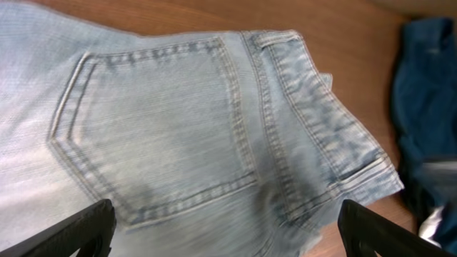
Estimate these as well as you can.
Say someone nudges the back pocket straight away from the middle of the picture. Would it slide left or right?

left

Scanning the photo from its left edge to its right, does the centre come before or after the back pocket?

after

